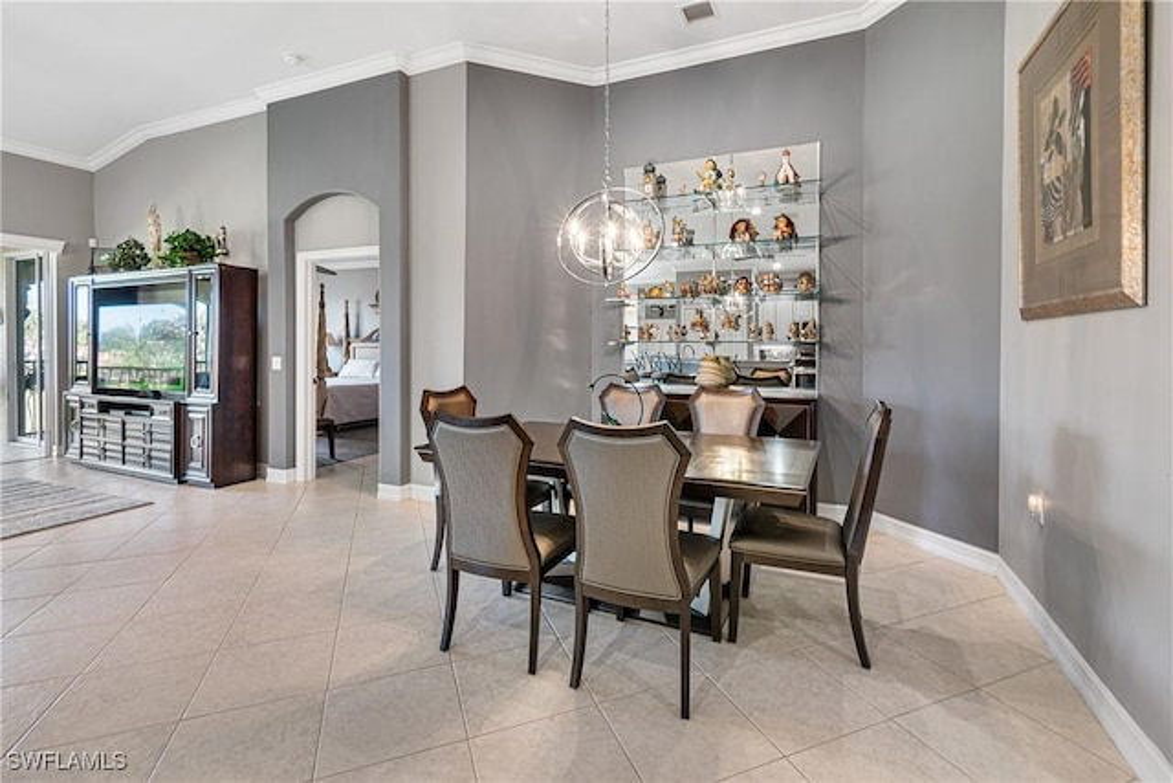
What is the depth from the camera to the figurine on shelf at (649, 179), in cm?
464.1
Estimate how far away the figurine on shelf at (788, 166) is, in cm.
425.8
